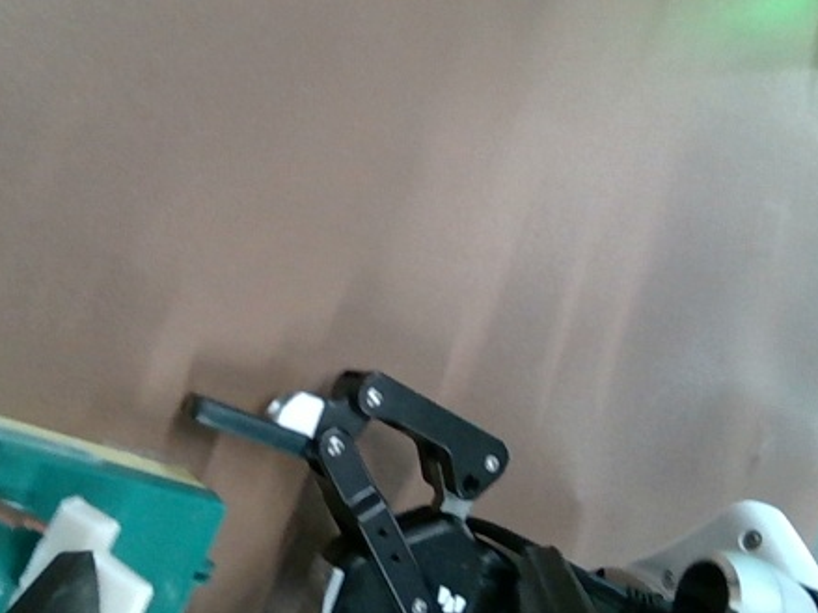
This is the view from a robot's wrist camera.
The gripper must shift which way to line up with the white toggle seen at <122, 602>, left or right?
From the hand's current position, the white toggle seen at <122, 602> is to the left.
